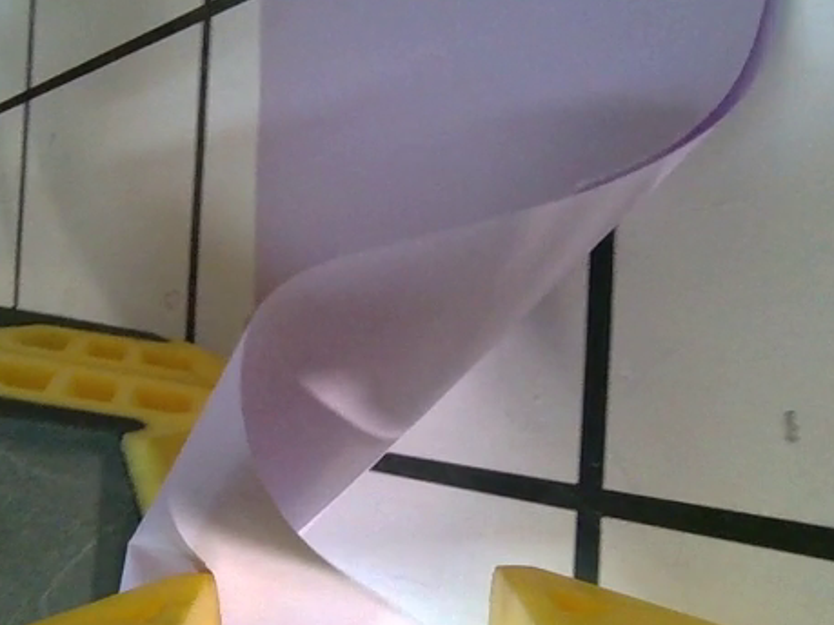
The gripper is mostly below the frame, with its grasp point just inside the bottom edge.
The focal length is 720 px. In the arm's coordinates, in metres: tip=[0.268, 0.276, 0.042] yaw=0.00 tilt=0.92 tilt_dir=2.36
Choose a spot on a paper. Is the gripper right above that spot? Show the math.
Paper: pixel (487, 77)
Going straight down, the gripper lands at: (483, 573)
Gap right in the image ≈ 0.008 m
Gap up in the image ≈ 0.081 m
Image right, in the arm's axes = (cos(yaw), sin(yaw)) = (cos(0.00), sin(0.00)) = (1.000, 0.000)
Image up, in the arm's axes = (-sin(yaw), cos(yaw)) = (0.000, 1.000)
Move = gap right × image right + gap up × image up = 0.008 × (1.000, 0.000) + 0.081 × (0.000, 1.000) = (0.008, 0.081) m
New position = tip + move = (0.268, 0.276) + (0.008, 0.081) = (0.276, 0.357) m
Distance to move = √(0.008² + 0.081²) = 0.081 m
Lined up (within 0.02 m)? 0.081 ≥ 0.02, so no
